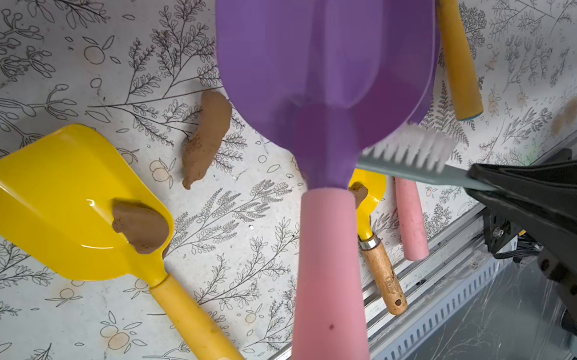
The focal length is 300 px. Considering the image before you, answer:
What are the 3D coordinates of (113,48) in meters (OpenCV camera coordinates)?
(-0.098, -0.069, 0.194)

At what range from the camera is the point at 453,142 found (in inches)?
5.32

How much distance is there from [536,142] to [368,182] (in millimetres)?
304

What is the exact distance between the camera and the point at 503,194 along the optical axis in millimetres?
138

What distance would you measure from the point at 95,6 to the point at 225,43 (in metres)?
0.13

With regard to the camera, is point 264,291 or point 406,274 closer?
point 264,291

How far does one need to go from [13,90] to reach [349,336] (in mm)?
206

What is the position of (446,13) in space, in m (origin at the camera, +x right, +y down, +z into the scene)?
(0.143, -0.139, 0.265)

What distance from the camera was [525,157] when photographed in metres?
0.38

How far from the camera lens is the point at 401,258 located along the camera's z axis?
1.054ft

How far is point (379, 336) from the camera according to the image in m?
0.33

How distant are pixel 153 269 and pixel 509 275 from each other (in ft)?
1.63

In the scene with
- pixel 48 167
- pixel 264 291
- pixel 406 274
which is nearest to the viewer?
pixel 48 167

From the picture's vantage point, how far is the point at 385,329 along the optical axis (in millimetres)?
328

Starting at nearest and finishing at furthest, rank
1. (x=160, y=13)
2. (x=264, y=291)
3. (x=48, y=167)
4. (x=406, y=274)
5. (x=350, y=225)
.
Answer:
(x=350, y=225)
(x=48, y=167)
(x=160, y=13)
(x=264, y=291)
(x=406, y=274)

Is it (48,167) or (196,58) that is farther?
(196,58)

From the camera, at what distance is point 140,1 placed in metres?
0.20

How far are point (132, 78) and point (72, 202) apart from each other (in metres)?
0.08

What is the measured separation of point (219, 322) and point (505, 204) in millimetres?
222

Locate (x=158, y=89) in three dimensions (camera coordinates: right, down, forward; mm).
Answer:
(-79, -52, 205)

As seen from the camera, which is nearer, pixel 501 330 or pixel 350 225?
pixel 350 225

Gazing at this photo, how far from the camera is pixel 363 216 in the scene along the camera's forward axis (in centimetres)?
27.8

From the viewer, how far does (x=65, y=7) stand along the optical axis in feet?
0.60
